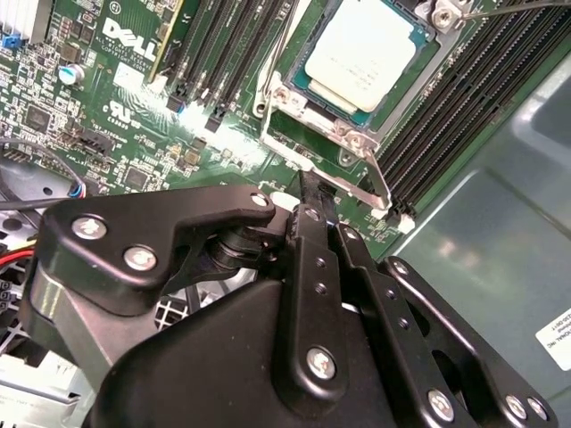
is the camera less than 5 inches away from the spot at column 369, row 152 No
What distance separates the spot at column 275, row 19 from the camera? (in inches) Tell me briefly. The spot at column 275, row 19 lies at roughly 6.5 inches from the camera.
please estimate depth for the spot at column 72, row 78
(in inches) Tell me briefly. The camera sees the spot at column 72, row 78 at a depth of 6.8 inches.
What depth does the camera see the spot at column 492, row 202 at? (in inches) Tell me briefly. The camera is separated from the spot at column 492, row 202 by 7.1 inches.
